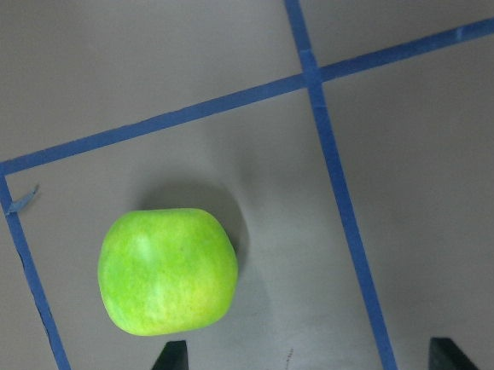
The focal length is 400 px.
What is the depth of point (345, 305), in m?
0.28
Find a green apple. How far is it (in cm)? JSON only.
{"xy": [167, 262], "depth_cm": 20.8}
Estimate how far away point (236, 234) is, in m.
0.28
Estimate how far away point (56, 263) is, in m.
0.29
